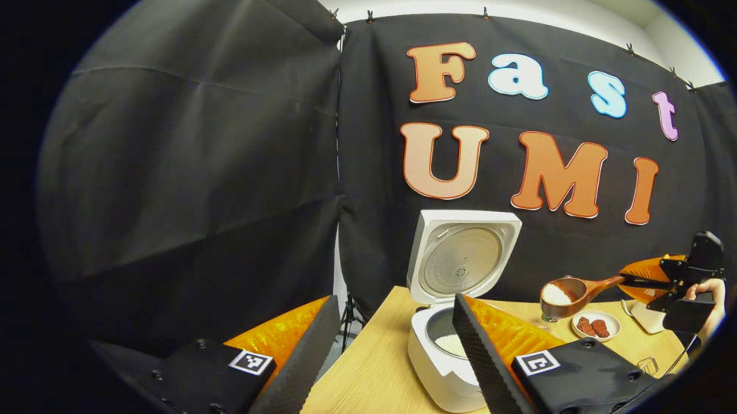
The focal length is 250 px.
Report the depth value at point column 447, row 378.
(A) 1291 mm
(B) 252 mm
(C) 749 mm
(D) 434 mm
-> B
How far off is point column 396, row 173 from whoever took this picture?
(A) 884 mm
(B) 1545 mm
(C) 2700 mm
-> A
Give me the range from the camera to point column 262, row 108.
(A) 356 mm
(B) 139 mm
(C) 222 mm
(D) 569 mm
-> D
